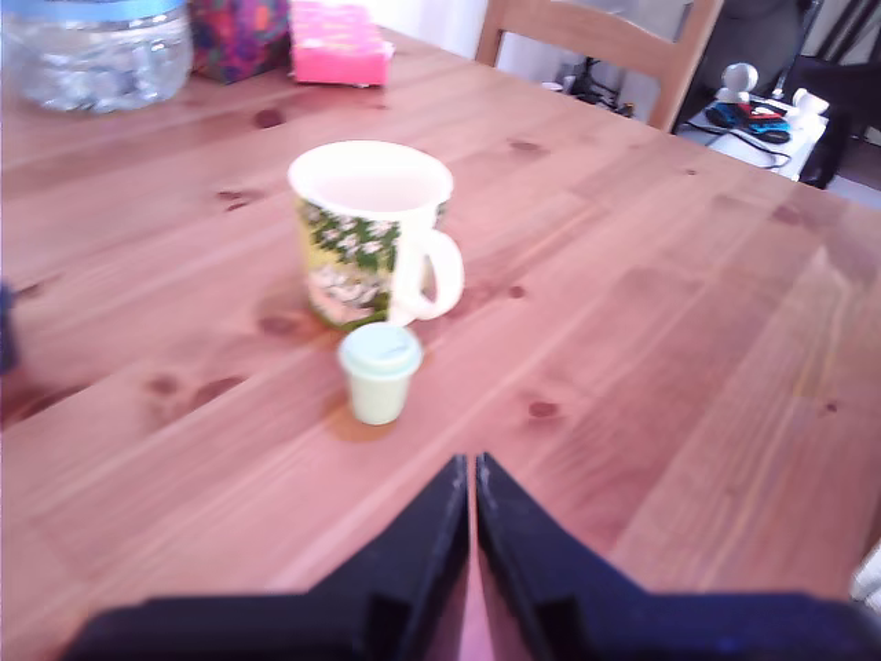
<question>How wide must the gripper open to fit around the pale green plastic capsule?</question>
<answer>35 mm</answer>
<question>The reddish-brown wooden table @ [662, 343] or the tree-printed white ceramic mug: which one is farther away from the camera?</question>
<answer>The reddish-brown wooden table</answer>
